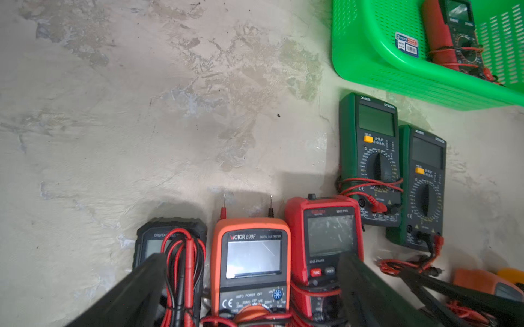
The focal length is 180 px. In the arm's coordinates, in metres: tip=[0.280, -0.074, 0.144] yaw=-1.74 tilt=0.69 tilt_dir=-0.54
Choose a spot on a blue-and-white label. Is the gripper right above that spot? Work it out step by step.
Blue-and-white label: at (406, 43)
Going straight down, the gripper lands at: (230, 230)
Offset right in the image ≈ 0.314 m
Offset up in the image ≈ 0.277 m
Image right, in the arm's axes = (cos(yaw), sin(yaw)) = (cos(-1.74), sin(-1.74)) = (-0.168, -0.986)
Image up, in the arm's axes = (-sin(yaw), cos(yaw)) = (0.986, -0.168)
Move = offset right × image right + offset up × image up = 0.314 × (-0.168, -0.986) + 0.277 × (0.986, -0.168) = (0.220, -0.356) m
Goal = tip + move = (0.280, -0.074) + (0.220, -0.356) = (0.500, -0.430) m
Distance to move = √(0.220² + (-0.356)²) = 0.418 m
Lined up (within 0.02 m)? 0.418 ≥ 0.02, so no
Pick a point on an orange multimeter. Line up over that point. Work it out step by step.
Orange multimeter: at (250, 269)
Going straight down, the gripper lands at: (230, 230)
Offset right in the image ≈ 0.020 m
Offset up in the image ≈ -0.035 m
Image right, in the arm's axes = (cos(yaw), sin(yaw)) = (cos(-1.74), sin(-1.74)) = (-0.168, -0.986)
Image up, in the arm's axes = (-sin(yaw), cos(yaw)) = (0.986, -0.168)
Move = offset right × image right + offset up × image up = 0.020 × (-0.168, -0.986) + (-0.035) × (0.986, -0.168) = (-0.038, -0.014) m
Goal = tip + move = (0.280, -0.074) + (-0.038, -0.014) = (0.242, -0.088) m
Distance to move = √((-0.038)² + (-0.014)²) = 0.040 m
Lined up already (within 0.02 m)? 0.040 ≥ 0.02, so no
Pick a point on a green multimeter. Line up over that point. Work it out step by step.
Green multimeter: at (423, 148)
Going straight down, the gripper lands at: (230, 230)
Offset right in the image ≈ 0.295 m
Offset up in the image ≈ 0.095 m
Image right, in the arm's axes = (cos(yaw), sin(yaw)) = (cos(-1.74), sin(-1.74)) = (-0.168, -0.986)
Image up, in the arm's axes = (-sin(yaw), cos(yaw)) = (0.986, -0.168)
Move = offset right × image right + offset up × image up = 0.295 × (-0.168, -0.986) + 0.095 × (0.986, -0.168) = (0.044, -0.307) m
Goal = tip + move = (0.280, -0.074) + (0.044, -0.307) = (0.324, -0.381) m
Distance to move = √(0.044² + (-0.307)²) = 0.310 m
Lined up already (within 0.02 m)? 0.310 ≥ 0.02, so no
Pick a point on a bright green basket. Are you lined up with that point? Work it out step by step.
Bright green basket: at (370, 63)
Going straight down, the gripper lands at: (230, 230)
Offset right in the image ≈ 0.164 m
Offset up in the image ≈ 0.179 m
Image right, in the arm's axes = (cos(yaw), sin(yaw)) = (cos(-1.74), sin(-1.74)) = (-0.168, -0.986)
Image up, in the arm's axes = (-sin(yaw), cos(yaw)) = (0.986, -0.168)
Move = offset right × image right + offset up × image up = 0.164 × (-0.168, -0.986) + 0.179 × (0.986, -0.168) = (0.149, -0.192) m
Goal = tip + move = (0.280, -0.074) + (0.149, -0.192) = (0.429, -0.266) m
Distance to move = √(0.149² + (-0.192)²) = 0.243 m
Lined up (within 0.02 m)? 0.243 ≥ 0.02, so no
